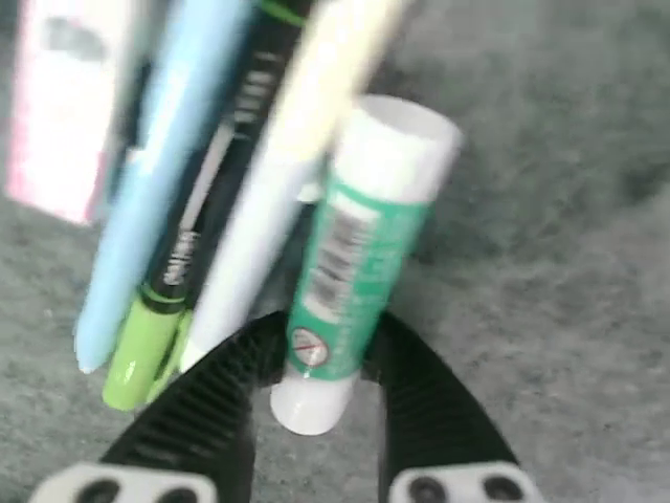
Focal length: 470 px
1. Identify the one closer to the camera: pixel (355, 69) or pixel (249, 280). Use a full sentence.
Of pixel (249, 280) and pixel (355, 69), the one nearer the lens is pixel (355, 69).
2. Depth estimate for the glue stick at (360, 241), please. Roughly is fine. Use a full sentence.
The range from the camera to the glue stick at (360, 241) is 9 centimeters.
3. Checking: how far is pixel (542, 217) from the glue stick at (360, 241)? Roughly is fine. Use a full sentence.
The glue stick at (360, 241) lies at a distance from pixel (542, 217) of about 4 centimeters.
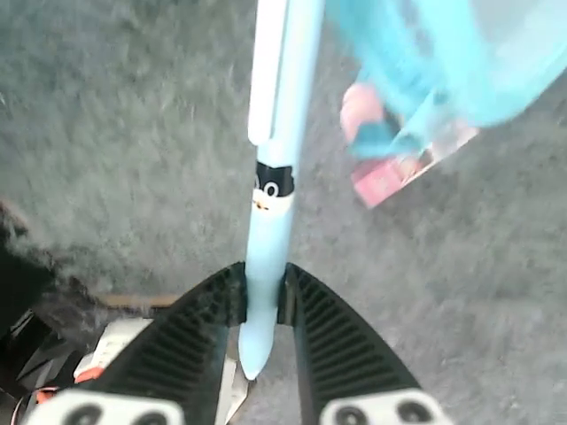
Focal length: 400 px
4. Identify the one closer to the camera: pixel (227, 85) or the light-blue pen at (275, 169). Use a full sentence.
Of the light-blue pen at (275, 169) and pixel (227, 85), the one nearer the lens is the light-blue pen at (275, 169).
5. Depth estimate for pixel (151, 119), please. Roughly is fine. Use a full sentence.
The range from the camera to pixel (151, 119) is 19 centimeters.
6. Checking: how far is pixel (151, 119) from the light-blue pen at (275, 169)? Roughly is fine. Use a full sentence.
The light-blue pen at (275, 169) lies at a distance from pixel (151, 119) of about 12 centimeters.
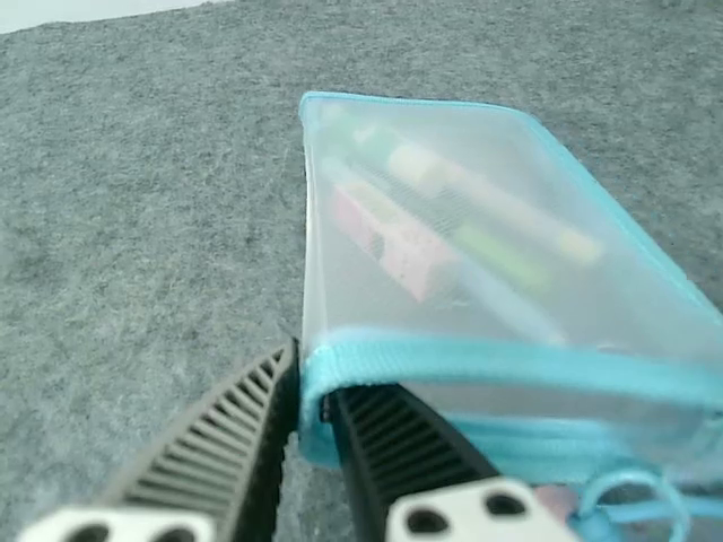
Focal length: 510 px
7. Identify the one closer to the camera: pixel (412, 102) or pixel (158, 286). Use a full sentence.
Of pixel (158, 286) and pixel (412, 102), the one nearer the lens is pixel (158, 286).
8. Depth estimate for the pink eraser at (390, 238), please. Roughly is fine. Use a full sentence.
The range from the camera to the pink eraser at (390, 238) is 21 centimeters.
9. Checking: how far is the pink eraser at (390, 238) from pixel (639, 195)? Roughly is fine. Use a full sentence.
Pixel (639, 195) lies at a distance from the pink eraser at (390, 238) of about 15 centimeters.
